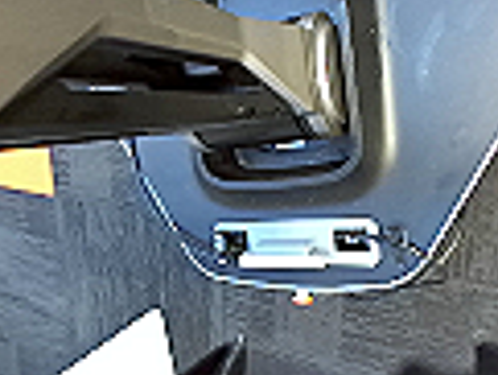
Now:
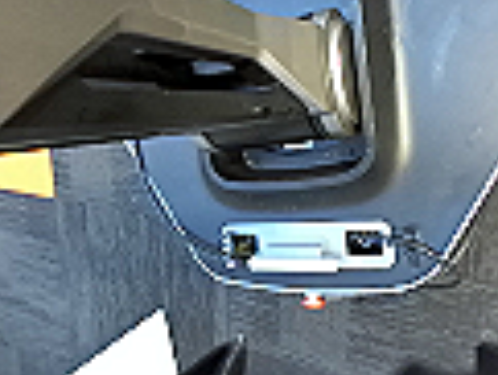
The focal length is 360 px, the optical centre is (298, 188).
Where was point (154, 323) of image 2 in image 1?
[150, 319]
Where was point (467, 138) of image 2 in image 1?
[451, 138]
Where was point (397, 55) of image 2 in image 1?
[384, 58]
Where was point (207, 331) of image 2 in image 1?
[203, 328]
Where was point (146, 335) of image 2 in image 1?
[142, 331]
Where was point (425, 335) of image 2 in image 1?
[420, 335]
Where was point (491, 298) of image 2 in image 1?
[483, 298]
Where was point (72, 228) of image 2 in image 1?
[70, 226]
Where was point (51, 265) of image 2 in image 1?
[49, 262]
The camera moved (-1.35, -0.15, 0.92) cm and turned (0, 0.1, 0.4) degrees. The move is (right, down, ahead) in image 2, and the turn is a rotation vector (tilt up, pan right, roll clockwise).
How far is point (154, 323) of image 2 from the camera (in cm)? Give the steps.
Same point in image 1: (150, 319)
Lens distortion: small
Corrected for the turn = (150, 319) rotated by (0, -0.1, -0.4) degrees = (150, 320)
Parallax in x = 150 - 154 = -4 px, too small to triangulate
Estimated depth ~ 95.1 cm
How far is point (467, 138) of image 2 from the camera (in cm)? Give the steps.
Same point in image 1: (451, 138)
Lens distortion: small
Corrected for the turn = (451, 138) rotated by (0, -0.1, -0.4) degrees = (450, 137)
Parallax in x = 450 - 467 = -17 px
Pixels from centre = 450 - 298 = 152 px
Depth = (focal length * move right - pixels from centre * move ahead) / parallax = (360 * (-1.35) - 152 * 0.92) / (-17) = (-486 - 139.84) / (-17) = -625.84 / (-17) = 36.8 cm
